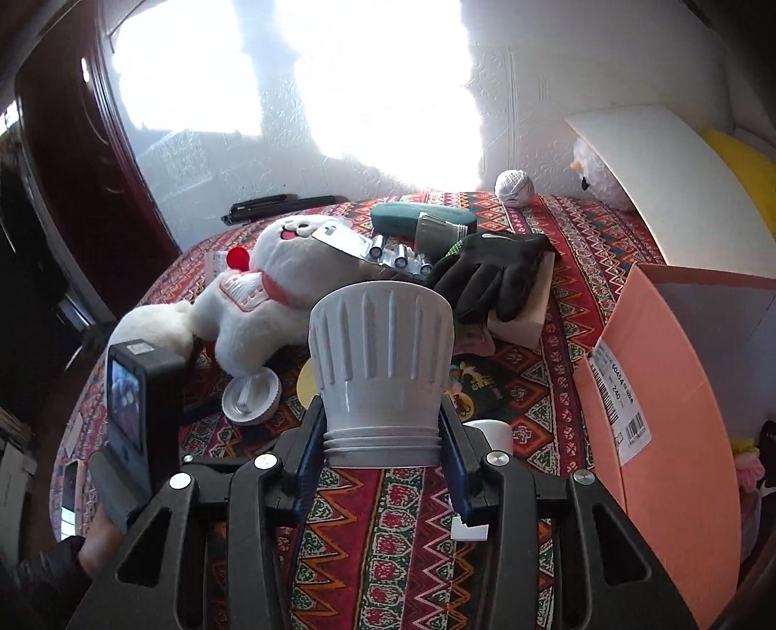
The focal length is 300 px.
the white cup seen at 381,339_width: 0.049m.
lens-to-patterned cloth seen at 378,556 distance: 0.168m.
